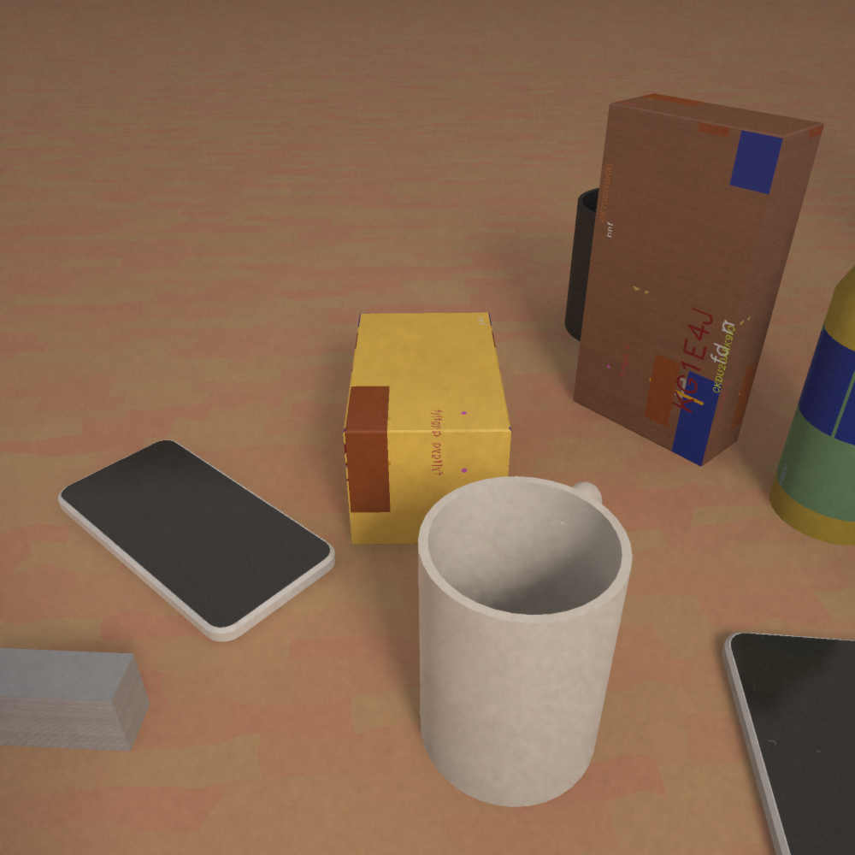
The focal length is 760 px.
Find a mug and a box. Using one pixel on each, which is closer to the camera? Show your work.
Mug: at (512, 668), depth ~ 22.1 cm
Box: at (420, 418), depth ~ 34.1 cm
Depths: 22.1 < 34.1
Closer to the camera: mug
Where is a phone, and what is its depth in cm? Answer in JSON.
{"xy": [197, 537], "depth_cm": 36.3}
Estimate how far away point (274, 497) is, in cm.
40.0
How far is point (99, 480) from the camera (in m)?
0.399
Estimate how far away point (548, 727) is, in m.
0.238
